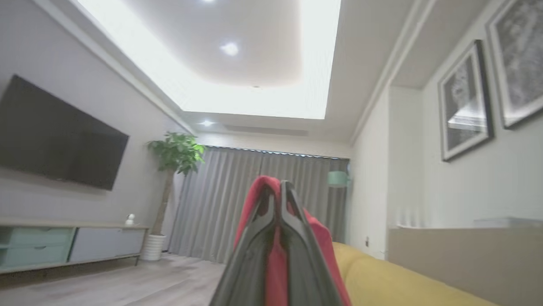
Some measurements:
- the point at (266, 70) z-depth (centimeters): 261
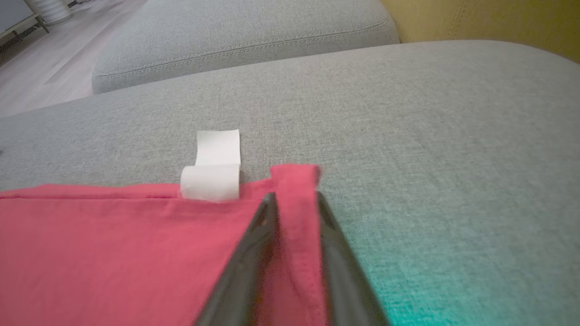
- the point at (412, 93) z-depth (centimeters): 15
